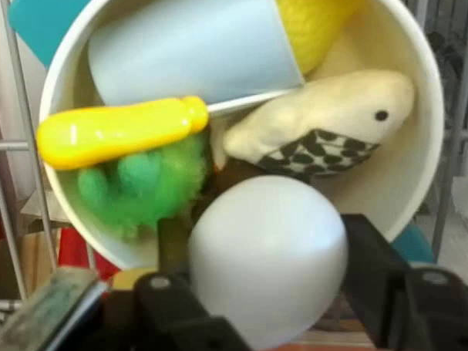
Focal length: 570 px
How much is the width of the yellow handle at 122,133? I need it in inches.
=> about 0.6 inches
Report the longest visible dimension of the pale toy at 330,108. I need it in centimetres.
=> about 5.7 centimetres
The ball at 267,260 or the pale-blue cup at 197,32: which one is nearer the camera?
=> the ball
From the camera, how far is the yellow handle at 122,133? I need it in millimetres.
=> about 173 millimetres
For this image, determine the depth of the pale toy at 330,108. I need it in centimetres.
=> about 17.6 centimetres
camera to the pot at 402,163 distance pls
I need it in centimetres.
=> about 18.2 centimetres
